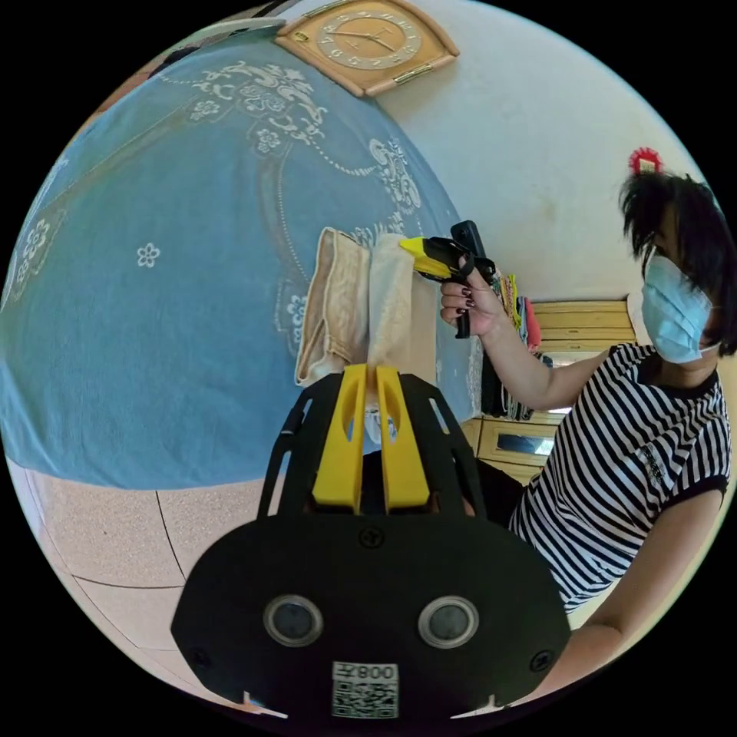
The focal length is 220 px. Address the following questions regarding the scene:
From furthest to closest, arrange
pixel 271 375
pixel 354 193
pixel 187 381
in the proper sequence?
pixel 354 193, pixel 271 375, pixel 187 381

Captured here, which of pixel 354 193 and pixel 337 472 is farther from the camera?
pixel 354 193

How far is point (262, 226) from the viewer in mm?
193

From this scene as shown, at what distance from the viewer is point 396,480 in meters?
0.07

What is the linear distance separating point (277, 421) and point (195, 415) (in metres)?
0.09

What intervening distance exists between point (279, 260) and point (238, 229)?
6.1 cm

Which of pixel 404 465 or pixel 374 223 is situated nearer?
pixel 404 465

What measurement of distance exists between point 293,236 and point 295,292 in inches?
3.06

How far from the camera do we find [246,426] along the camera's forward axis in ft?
0.63

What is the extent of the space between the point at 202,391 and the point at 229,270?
12.0 centimetres

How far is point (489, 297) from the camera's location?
12.26 inches

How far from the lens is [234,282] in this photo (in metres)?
0.18

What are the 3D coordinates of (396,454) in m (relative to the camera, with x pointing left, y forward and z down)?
(-0.008, 0.075, 0.029)

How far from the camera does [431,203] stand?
0.61m

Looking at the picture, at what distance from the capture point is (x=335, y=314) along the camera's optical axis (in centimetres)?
25.4

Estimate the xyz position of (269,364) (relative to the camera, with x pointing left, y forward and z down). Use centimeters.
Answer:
(11.2, 21.5, -1.0)

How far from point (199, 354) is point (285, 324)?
101 millimetres

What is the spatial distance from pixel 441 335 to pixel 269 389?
0.52 metres

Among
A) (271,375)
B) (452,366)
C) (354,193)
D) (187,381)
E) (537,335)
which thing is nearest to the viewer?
(187,381)

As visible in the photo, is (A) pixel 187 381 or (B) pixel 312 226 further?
(B) pixel 312 226

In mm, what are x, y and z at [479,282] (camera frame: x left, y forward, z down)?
(-165, 295, -142)

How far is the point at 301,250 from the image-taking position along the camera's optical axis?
0.24 m

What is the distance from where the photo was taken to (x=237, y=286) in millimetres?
181
